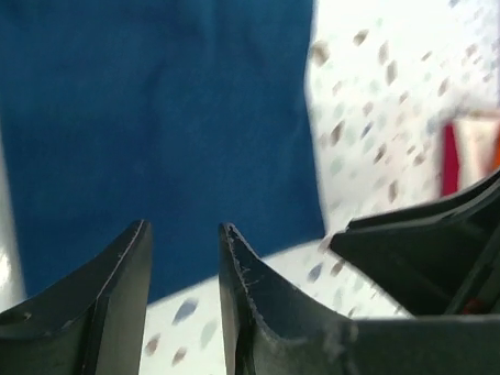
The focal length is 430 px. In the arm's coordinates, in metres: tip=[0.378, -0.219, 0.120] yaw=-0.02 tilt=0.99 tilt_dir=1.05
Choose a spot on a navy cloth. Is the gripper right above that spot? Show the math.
Navy cloth: at (147, 23)
Spot straight below the gripper: (79, 203)
Gap right in the picture ~ 0.039 m
Gap up in the picture ~ 0.101 m
Picture right, in the arm's axes = (cos(yaw), sin(yaw)) = (cos(-0.02), sin(-0.02)) = (1.000, -0.020)
Picture up, in the arm's axes = (-sin(yaw), cos(yaw)) = (0.020, 1.000)
Move = gap right * picture right + gap up * picture up = 0.039 * (1.000, -0.020) + 0.101 * (0.020, 1.000) = (0.041, 0.100) m
New position = tip + move = (0.378, -0.219) + (0.041, 0.100) = (0.419, -0.119) m
Length of the move = sqrt(0.041**2 + 0.100**2) = 0.108 m
Lined up (within 0.02 m)? 0.108 >= 0.02, so no
